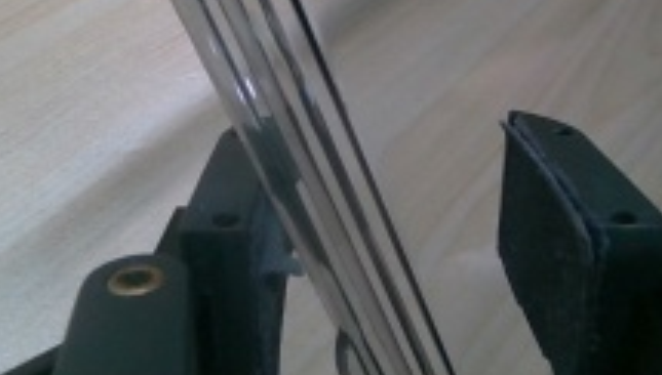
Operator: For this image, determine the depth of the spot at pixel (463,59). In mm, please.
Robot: About 195 millimetres from the camera.
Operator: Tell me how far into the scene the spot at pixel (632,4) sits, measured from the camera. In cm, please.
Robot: It's about 22.5 centimetres away.
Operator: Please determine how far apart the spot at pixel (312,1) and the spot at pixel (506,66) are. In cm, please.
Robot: About 6.1 centimetres apart.
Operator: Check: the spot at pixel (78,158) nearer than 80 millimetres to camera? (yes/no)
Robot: no
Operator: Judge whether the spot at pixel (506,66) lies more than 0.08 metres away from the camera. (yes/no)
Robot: yes
